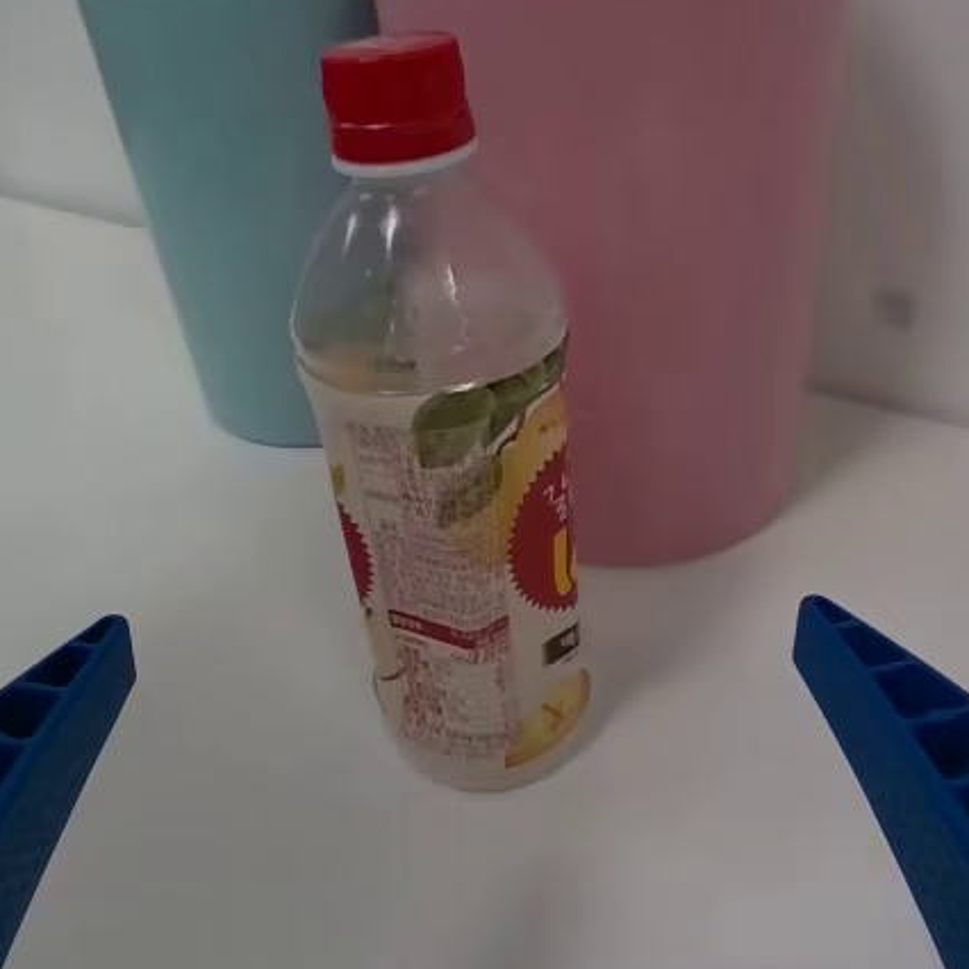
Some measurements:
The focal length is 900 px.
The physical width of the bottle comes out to 6.0 cm.
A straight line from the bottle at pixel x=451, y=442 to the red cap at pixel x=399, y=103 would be 7.4 cm long.
